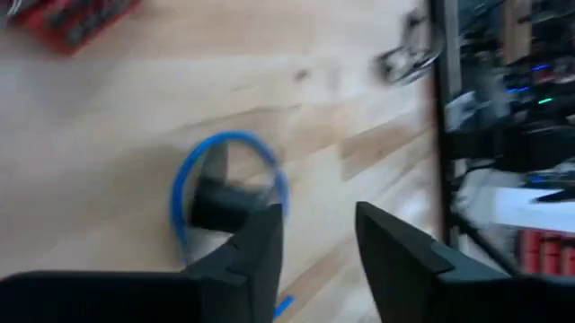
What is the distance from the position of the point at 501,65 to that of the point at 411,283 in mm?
2330

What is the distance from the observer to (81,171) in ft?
0.461

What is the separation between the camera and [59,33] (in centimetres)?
12.5

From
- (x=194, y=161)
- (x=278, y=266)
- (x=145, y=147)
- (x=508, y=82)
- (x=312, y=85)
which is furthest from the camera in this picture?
(x=508, y=82)

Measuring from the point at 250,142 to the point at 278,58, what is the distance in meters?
0.075

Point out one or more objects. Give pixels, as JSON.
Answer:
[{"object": "blue cord", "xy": [229, 144]}]

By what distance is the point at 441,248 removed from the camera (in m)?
0.068

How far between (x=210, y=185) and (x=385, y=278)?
0.446 ft

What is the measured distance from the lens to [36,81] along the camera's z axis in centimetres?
12.8

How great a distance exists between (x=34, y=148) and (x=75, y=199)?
0.028m

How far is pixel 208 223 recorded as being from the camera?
18.4cm

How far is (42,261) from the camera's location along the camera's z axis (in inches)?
5.15

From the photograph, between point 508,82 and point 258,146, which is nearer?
point 258,146

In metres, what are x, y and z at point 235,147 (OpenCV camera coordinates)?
(-0.038, -0.012, 0.207)

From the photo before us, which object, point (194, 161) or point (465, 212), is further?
point (465, 212)

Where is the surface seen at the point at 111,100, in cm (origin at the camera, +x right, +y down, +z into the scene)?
(-9.2, -3.3, 14.9)

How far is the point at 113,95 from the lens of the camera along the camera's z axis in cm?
15.0

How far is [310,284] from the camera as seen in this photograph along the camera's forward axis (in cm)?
27.2
